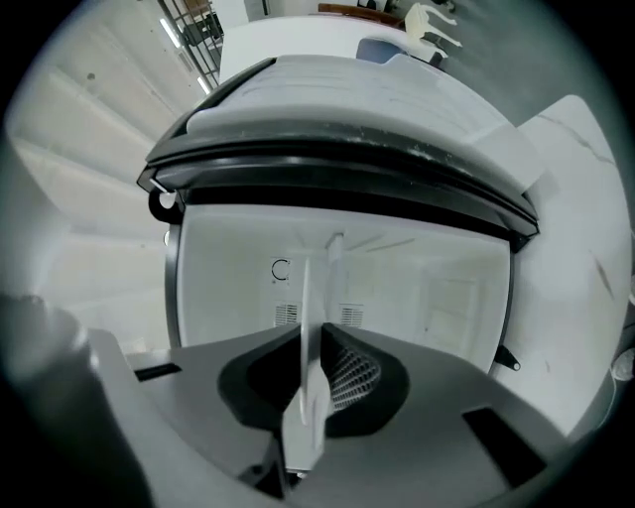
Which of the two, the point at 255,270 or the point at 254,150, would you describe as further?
the point at 255,270

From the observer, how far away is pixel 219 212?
0.408 ft

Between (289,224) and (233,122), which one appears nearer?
(233,122)

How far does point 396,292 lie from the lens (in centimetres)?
33.7

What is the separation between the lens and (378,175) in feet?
0.29

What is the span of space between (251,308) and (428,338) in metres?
0.43

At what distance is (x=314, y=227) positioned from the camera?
0.477ft

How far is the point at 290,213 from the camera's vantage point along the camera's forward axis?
125mm

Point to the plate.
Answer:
(306, 318)

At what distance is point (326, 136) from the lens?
0.246 ft

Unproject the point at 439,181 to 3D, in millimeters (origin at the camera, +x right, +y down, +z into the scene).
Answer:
(86, -50, 84)

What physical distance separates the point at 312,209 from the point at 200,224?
118 millimetres

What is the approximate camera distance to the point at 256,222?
0.14m

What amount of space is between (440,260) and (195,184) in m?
0.43

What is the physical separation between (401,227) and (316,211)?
78 millimetres

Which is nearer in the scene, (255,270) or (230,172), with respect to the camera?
(230,172)

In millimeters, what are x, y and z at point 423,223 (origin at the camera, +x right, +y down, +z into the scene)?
(101, -26, 126)

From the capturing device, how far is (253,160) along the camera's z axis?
0.263ft
